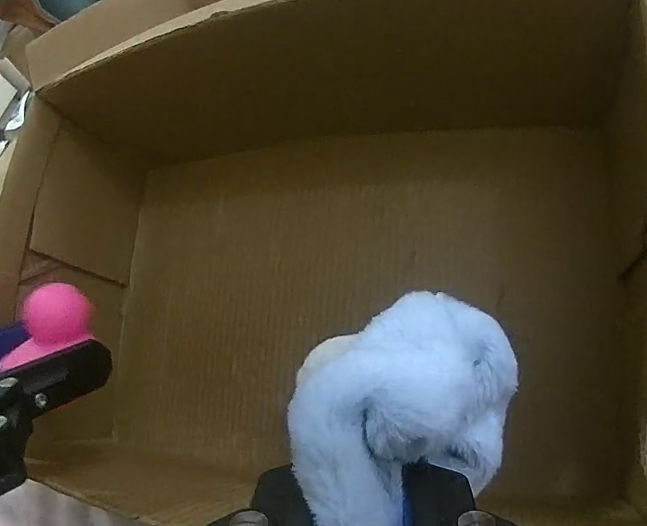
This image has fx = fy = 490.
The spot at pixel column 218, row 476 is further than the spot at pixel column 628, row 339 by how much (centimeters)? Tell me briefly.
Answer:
Close to 3.5 centimetres.
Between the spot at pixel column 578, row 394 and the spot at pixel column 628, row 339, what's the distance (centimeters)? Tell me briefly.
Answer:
I'd say 3.1 centimetres.
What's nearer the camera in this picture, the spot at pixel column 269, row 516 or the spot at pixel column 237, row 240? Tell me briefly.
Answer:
the spot at pixel column 269, row 516
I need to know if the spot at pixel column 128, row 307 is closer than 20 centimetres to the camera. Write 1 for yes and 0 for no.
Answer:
0
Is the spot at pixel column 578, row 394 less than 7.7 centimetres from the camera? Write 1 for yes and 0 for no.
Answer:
0
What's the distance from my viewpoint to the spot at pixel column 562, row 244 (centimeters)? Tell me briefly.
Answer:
Maybe 20.0 centimetres.
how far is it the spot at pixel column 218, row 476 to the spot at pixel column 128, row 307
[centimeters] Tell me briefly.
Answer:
I'd say 12.7 centimetres.
